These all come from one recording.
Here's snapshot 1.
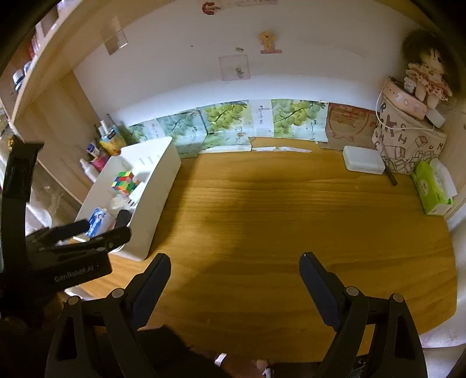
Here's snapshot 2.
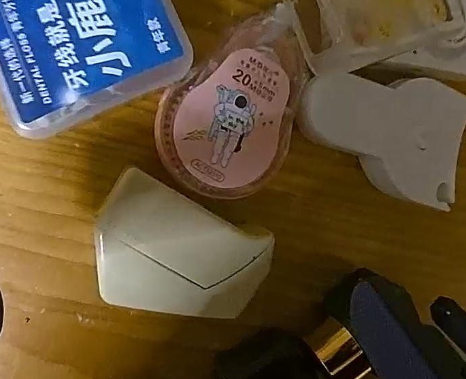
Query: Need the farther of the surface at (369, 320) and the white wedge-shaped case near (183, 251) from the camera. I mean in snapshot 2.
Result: the white wedge-shaped case near (183, 251)
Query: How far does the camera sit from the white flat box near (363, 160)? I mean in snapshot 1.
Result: 339 millimetres
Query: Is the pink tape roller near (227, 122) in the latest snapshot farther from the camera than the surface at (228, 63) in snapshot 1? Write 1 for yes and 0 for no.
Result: 0
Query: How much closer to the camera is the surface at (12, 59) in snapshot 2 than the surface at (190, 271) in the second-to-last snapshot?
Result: 204 millimetres
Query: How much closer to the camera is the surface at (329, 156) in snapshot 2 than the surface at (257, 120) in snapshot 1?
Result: 303 millimetres
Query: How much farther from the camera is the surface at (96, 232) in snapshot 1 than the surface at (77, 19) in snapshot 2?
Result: 233 millimetres
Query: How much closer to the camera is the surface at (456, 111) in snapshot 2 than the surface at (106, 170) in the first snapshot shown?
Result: 274 millimetres
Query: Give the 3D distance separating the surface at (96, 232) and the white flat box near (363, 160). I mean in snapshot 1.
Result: 669 millimetres
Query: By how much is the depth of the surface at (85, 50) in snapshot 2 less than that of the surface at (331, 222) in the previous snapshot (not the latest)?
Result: 199 millimetres
